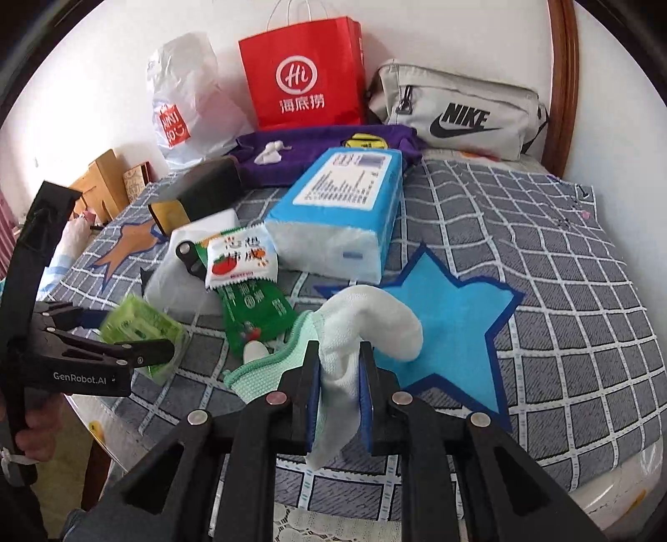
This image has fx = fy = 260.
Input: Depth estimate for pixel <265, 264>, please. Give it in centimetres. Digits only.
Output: 20.0
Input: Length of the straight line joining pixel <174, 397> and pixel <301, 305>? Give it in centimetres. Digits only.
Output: 12.5
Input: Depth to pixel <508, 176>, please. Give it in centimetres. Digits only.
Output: 33.5
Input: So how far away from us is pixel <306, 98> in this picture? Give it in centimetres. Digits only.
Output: 41.0
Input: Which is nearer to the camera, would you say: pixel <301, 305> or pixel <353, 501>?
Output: pixel <353, 501>
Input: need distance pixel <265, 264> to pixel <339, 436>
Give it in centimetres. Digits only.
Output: 14.1
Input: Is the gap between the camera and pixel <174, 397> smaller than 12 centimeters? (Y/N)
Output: N
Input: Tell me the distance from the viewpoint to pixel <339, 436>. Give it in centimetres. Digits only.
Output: 10.9
